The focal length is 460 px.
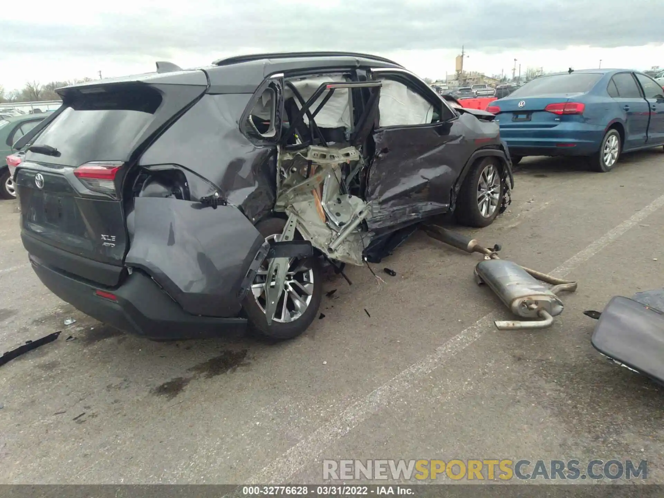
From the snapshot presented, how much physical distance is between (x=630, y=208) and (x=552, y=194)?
113 cm

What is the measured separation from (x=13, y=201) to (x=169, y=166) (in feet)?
25.9

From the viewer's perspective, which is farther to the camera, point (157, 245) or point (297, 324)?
point (297, 324)

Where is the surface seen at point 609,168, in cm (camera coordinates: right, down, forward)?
(488, -141, 816)

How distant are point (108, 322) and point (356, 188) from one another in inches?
86.9

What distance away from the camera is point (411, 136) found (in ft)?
14.1

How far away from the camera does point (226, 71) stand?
9.82 ft

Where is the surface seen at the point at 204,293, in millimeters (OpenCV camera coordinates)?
(-729, 251, 2646)

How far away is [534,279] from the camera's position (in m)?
3.71

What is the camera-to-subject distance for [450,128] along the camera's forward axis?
4.74 meters

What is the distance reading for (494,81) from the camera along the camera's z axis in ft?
233

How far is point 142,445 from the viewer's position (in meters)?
2.47

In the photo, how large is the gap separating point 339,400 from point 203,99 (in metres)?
1.99

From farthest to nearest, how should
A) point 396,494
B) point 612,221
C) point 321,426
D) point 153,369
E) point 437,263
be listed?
point 612,221 → point 437,263 → point 153,369 → point 321,426 → point 396,494

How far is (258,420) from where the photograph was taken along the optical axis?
2.61 metres

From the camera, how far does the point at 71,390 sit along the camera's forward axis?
2.95 meters

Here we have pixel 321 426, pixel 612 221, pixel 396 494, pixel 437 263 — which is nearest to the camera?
pixel 396 494

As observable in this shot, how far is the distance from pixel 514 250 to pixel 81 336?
410 cm

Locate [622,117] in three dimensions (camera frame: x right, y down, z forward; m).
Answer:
(4.93, -2.24, 7.89)

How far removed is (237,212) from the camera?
2.80 metres

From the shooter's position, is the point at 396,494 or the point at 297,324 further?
the point at 297,324

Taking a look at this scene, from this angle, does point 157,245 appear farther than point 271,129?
No

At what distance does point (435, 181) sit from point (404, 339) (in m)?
1.89
